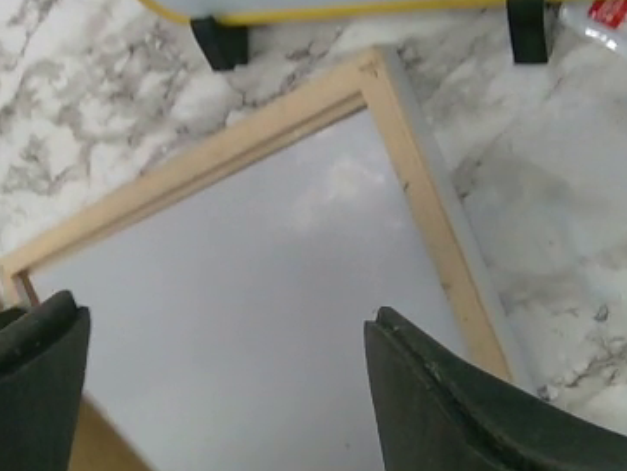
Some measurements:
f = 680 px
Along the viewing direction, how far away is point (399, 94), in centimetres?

Roughly 30.6 cm.

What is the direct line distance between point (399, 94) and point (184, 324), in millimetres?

Roughly 204 mm.

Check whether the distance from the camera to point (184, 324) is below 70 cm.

Yes.

